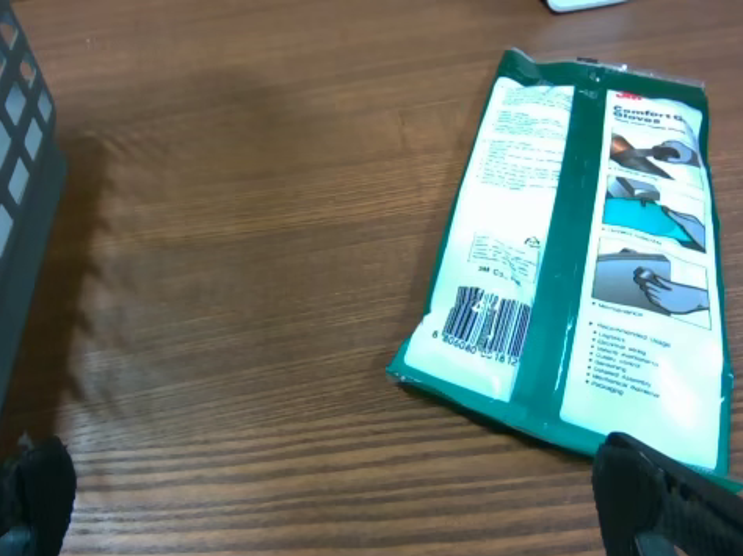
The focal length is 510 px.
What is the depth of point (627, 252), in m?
0.250
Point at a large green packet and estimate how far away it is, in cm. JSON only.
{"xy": [566, 339], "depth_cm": 22.7}
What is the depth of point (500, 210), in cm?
27.6
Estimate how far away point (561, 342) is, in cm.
22.7
